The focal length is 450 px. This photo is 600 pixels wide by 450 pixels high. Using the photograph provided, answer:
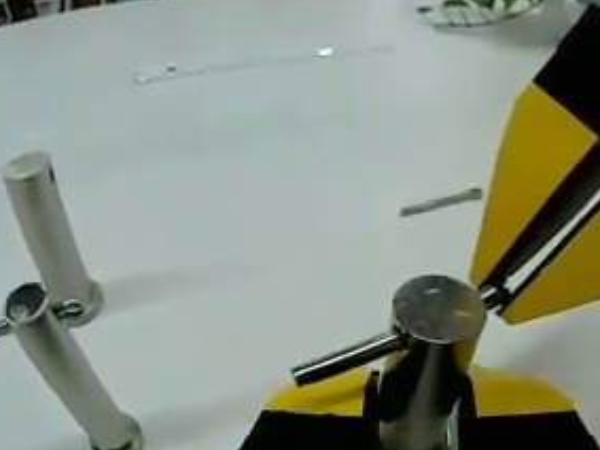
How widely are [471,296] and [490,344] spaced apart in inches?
3.01

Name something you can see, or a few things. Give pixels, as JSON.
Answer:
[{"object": "thin silver cotter pin", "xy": [342, 351]}]

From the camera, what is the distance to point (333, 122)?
1.049 feet

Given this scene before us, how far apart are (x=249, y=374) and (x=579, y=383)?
119mm

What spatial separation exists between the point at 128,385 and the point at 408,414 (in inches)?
3.84

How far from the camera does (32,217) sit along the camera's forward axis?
0.456 ft

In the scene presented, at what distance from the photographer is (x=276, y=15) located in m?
0.668

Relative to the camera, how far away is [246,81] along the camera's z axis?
0.394m

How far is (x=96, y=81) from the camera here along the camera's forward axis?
1.325ft

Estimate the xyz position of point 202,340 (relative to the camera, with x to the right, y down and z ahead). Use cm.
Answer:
(-3.8, 4.3, 16.3)

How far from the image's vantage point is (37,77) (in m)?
0.430

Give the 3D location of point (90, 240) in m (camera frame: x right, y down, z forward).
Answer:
(-0.107, 0.010, 0.210)

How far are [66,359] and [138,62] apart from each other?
0.428 m

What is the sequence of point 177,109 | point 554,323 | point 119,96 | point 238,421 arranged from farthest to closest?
point 119,96
point 177,109
point 554,323
point 238,421

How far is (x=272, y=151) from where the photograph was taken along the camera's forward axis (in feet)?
0.928

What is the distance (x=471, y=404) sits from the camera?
8.5 centimetres

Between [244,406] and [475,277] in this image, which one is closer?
[475,277]

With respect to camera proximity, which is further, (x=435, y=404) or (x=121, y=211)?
(x=121, y=211)
